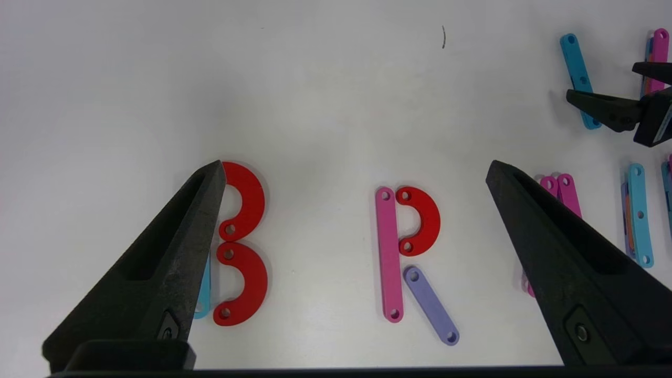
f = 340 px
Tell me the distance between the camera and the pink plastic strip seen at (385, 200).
It's 336 mm away.
